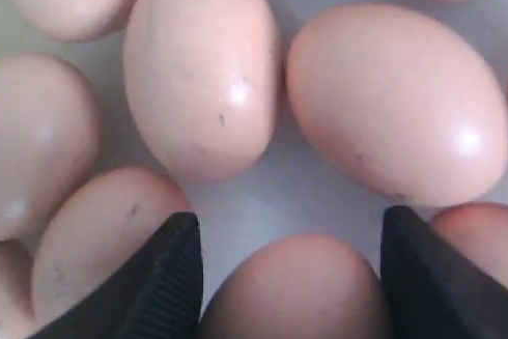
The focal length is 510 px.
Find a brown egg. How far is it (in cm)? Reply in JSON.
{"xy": [26, 111], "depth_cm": 13.6}
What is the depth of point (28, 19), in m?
0.134
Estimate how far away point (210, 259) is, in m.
0.176
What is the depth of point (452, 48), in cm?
11.3
